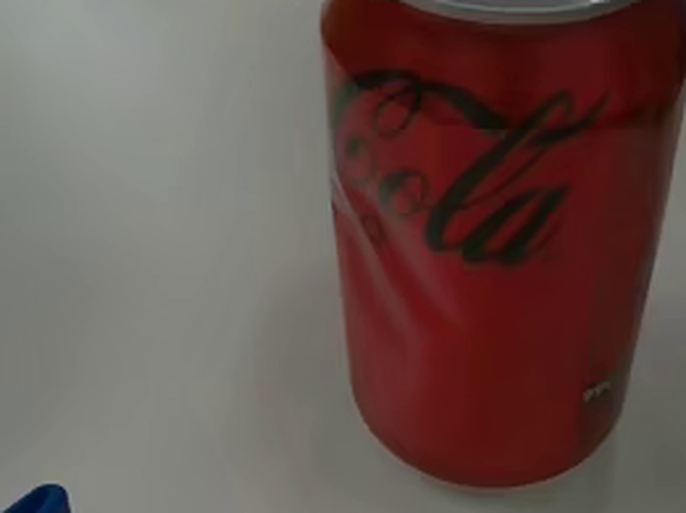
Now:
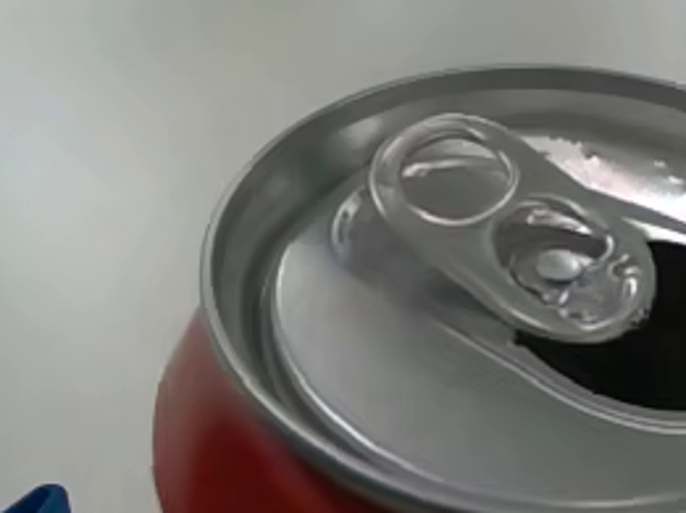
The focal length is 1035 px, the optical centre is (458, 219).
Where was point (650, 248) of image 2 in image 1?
out of view
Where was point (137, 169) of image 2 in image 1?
out of view
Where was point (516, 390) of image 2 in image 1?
out of view
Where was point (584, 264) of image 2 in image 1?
out of view
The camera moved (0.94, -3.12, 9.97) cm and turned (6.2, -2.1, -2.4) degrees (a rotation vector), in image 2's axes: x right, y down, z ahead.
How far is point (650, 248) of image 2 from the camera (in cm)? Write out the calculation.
Match in image 1: out of view, so can't triangulate
Depth ~ 8.6 cm
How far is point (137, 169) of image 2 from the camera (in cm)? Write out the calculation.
Match in image 1: out of view, so can't triangulate
Depth ~ 30.9 cm
